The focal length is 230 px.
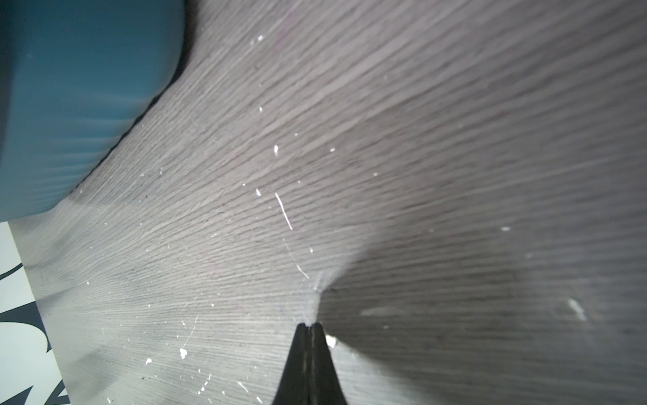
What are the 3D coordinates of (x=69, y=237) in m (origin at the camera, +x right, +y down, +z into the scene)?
(-0.301, 0.038, 0.281)

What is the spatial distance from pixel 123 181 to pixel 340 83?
184 millimetres

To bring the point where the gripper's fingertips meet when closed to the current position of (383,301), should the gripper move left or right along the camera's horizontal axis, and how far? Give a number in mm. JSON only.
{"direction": "right", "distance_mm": 26}

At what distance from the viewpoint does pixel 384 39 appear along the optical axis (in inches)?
2.69

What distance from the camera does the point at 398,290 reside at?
0.080m

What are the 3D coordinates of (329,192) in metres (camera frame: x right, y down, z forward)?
(0.007, -0.004, 0.087)

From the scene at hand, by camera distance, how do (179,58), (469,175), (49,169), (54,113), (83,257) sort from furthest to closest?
(83,257) > (49,169) > (179,58) > (54,113) > (469,175)

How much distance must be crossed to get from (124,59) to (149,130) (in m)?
0.062

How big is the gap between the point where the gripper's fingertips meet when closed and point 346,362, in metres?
0.019

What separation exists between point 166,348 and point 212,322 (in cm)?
8.4

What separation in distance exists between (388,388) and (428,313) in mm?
37

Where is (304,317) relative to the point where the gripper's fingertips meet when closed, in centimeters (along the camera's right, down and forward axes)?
(-0.4, -0.2, 1.0)

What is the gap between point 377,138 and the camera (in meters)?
0.075

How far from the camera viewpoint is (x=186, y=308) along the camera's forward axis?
161 mm

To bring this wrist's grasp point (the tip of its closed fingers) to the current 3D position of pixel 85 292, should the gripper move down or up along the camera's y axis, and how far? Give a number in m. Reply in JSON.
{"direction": "down", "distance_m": 0.054}

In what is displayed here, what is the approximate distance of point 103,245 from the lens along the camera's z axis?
0.731 ft

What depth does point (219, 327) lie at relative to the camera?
144mm

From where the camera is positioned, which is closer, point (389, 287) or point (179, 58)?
point (389, 287)

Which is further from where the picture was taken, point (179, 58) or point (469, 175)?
point (179, 58)

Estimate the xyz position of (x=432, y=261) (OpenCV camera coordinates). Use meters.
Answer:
(0.039, 0.017, 0.073)

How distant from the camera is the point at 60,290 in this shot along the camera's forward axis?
36.3cm

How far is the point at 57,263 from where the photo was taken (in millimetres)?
339

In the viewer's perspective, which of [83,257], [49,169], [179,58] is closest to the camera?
[179,58]

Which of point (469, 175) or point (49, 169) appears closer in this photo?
point (469, 175)

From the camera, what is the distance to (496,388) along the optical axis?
7.0cm

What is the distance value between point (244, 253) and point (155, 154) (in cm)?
8.8
